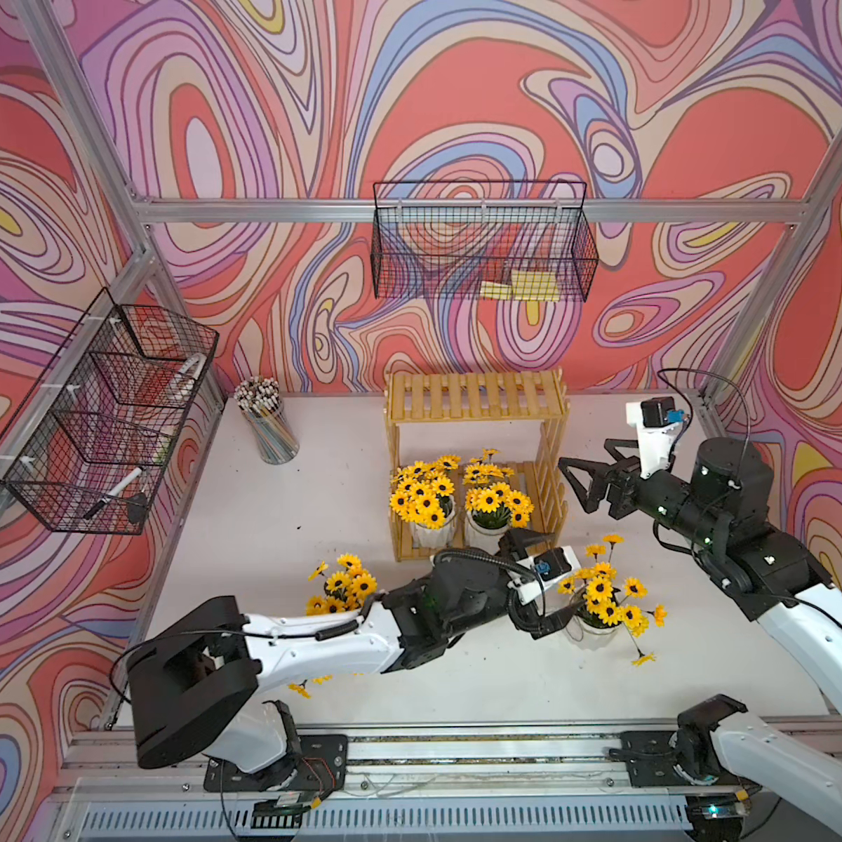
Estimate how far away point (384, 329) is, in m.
1.138
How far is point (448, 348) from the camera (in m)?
1.181
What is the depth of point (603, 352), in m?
1.190
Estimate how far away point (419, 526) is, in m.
0.903
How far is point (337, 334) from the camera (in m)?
1.144
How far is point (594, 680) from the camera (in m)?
0.826
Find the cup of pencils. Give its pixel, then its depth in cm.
(266, 399), 96.4 cm
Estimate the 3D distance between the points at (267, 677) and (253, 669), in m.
0.015
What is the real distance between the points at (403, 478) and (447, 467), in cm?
7.5
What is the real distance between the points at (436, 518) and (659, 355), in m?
0.711
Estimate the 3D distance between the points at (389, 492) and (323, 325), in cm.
47.3
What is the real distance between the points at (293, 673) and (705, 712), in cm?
53.6
